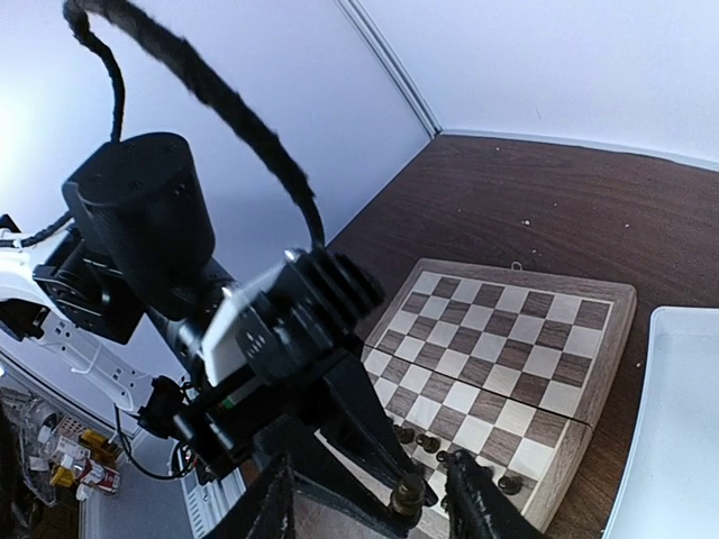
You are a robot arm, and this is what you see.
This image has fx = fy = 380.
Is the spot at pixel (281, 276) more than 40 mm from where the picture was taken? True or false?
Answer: true
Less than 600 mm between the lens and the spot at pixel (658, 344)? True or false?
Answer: true
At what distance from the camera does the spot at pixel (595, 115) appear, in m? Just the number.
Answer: 0.471
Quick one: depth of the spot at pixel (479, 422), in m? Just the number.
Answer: 0.319
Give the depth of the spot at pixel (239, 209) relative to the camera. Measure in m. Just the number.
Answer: 0.693
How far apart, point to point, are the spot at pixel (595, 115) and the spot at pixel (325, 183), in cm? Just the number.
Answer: 52.5
